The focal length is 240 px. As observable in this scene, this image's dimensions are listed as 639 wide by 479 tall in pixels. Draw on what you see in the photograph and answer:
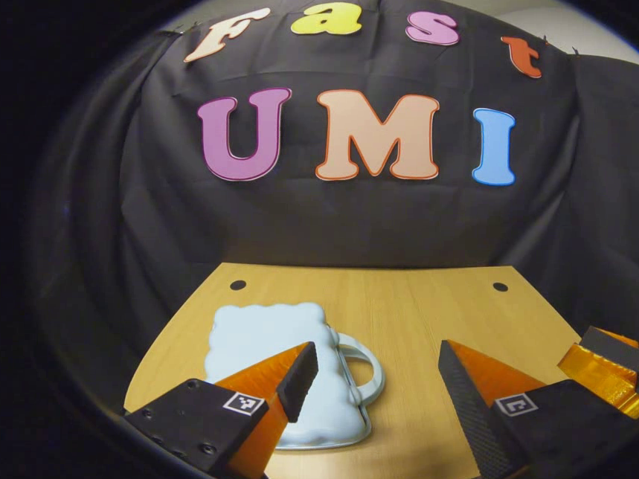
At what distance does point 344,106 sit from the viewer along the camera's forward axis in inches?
21.18

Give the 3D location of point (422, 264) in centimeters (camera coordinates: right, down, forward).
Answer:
(33.5, 9.3, 72.6)

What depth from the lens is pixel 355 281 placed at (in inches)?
27.74

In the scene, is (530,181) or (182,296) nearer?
(530,181)

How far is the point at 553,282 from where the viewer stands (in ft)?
1.92

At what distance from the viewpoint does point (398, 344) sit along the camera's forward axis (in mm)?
443

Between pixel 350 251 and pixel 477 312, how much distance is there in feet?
1.42

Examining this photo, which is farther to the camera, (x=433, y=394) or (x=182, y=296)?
(x=182, y=296)

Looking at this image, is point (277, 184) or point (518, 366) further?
point (277, 184)

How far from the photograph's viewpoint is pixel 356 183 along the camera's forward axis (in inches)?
24.98

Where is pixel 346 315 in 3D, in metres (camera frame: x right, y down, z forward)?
(0.059, 0.212, 0.555)

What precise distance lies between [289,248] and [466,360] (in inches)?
27.73

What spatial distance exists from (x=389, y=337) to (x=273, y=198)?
20.78 inches

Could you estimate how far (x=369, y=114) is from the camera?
1.772 feet

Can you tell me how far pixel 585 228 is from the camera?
0.41 meters

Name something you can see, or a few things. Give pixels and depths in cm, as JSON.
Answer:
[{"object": "wooden table", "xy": [410, 303], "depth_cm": 57.6}]

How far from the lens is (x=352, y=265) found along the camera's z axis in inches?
30.44

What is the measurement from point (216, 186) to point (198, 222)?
0.572 ft
